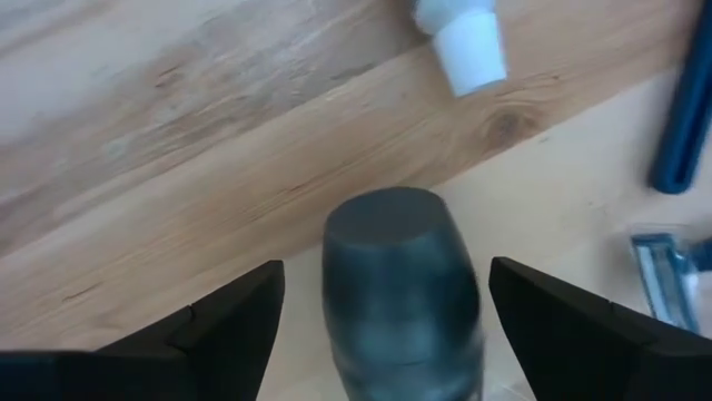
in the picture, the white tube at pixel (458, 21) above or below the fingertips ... above
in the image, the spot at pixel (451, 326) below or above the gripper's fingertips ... below
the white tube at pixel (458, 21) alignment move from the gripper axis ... 1.6 centimeters right, then 6.8 centimeters up
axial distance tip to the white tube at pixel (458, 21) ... 0.5 centimeters
